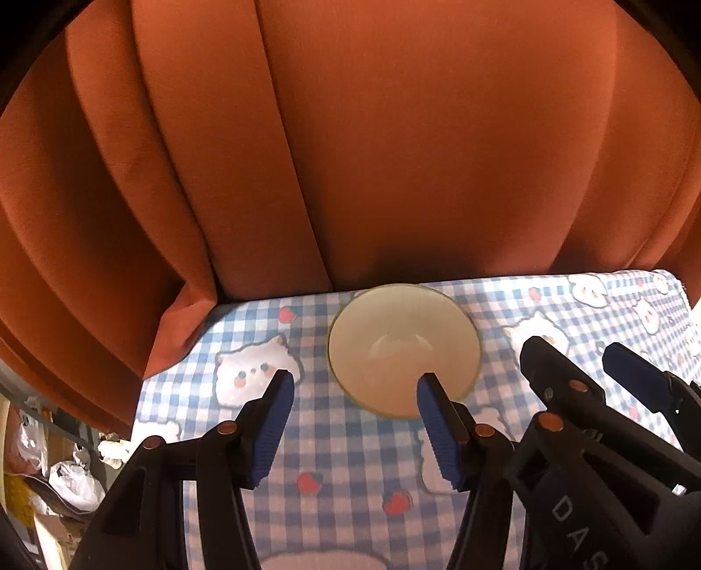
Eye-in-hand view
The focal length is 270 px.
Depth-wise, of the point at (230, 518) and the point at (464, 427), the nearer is the point at (230, 518).
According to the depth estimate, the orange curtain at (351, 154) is 0.197 m from the camera.
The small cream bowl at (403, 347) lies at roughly 0.252 m from the camera.
